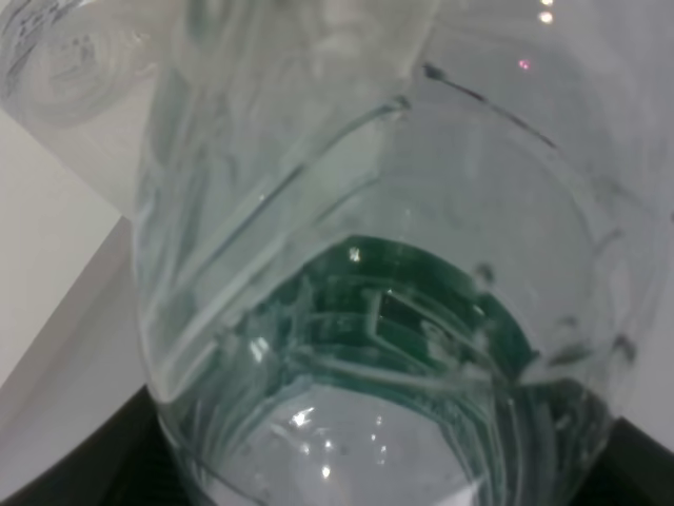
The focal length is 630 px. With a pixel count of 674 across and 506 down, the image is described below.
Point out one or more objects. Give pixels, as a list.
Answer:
- clear bottle (358, 317)

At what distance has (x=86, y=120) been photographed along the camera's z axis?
238 millimetres

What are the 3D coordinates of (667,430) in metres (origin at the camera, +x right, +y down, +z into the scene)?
(0.175, 0.092, 0.338)

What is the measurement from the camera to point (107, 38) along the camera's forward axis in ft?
0.721

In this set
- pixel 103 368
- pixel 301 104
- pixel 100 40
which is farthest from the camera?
pixel 103 368

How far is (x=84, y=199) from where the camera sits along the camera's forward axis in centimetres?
27.1

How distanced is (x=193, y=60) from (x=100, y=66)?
39 mm

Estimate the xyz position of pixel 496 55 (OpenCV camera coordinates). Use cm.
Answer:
(7.4, -9.2, 29.1)

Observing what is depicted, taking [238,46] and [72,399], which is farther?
[72,399]

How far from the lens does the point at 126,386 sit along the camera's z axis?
33.0 centimetres

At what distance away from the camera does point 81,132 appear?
0.241 meters

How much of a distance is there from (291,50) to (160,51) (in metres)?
0.054

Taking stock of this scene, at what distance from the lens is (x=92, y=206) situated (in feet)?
0.912

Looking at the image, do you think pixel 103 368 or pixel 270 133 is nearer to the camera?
pixel 270 133

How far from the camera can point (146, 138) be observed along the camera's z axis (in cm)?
26.4

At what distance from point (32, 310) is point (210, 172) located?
0.107 metres

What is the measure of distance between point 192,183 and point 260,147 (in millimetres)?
32

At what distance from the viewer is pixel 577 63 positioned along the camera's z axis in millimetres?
297
